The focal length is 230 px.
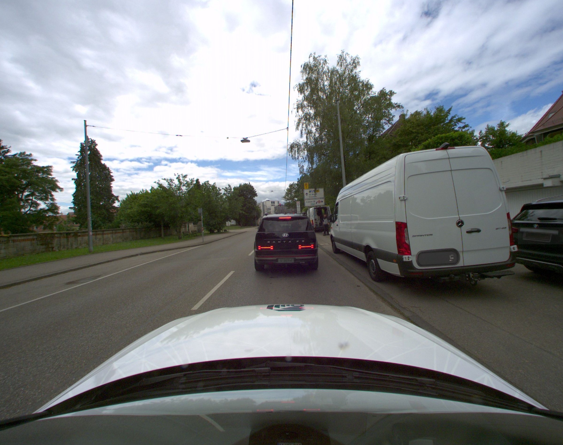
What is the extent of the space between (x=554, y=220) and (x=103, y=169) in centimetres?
6038

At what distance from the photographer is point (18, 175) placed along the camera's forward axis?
3486cm

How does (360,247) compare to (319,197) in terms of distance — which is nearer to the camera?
(360,247)

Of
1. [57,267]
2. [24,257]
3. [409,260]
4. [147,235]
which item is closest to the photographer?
[409,260]

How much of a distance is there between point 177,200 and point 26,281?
48.2 ft

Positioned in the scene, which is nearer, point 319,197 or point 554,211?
point 554,211

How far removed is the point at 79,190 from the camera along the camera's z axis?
43858mm

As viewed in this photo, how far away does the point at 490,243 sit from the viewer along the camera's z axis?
388cm

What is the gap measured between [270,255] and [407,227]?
341 centimetres

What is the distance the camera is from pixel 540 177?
810 centimetres

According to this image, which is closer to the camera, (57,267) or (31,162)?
(57,267)

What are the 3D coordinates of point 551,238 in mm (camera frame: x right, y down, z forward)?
(4751, 282, 4001)

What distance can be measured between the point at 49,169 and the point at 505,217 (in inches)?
2312

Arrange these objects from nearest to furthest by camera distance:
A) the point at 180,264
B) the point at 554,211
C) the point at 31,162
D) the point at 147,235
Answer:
the point at 554,211 → the point at 180,264 → the point at 147,235 → the point at 31,162

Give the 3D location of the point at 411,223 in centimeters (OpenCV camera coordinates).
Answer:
(226, 2, 394)

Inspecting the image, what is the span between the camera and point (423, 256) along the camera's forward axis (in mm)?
3914

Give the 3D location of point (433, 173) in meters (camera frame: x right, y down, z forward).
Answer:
(2.65, -0.85, 3.96)

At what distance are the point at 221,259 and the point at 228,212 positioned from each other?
2574 centimetres

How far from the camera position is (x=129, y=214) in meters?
27.4

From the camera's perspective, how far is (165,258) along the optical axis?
11.5 metres

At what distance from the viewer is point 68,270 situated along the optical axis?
9.29 meters

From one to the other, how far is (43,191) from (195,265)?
47832 mm

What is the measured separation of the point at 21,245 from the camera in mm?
13367
